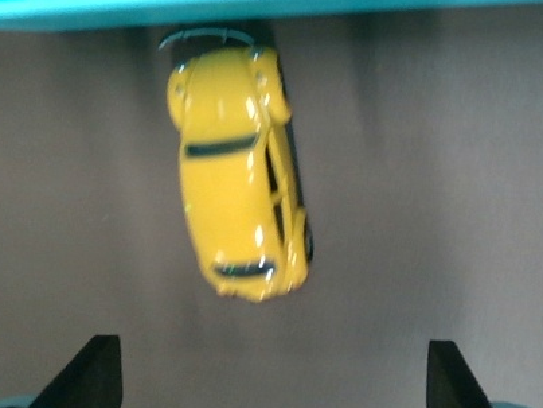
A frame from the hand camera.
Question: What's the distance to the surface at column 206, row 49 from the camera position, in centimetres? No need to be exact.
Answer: Roughly 23 cm from the viewpoint.

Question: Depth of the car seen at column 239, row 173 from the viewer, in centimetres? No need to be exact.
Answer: It's roughly 20 cm from the lens.

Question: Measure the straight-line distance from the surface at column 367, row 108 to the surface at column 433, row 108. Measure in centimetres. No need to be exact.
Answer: approx 3 cm

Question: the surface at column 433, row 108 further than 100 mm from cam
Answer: Yes

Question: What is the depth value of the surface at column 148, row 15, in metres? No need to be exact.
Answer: 0.18 m from the camera.

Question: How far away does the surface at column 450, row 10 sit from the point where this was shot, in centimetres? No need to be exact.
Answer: 20 cm, roughly.

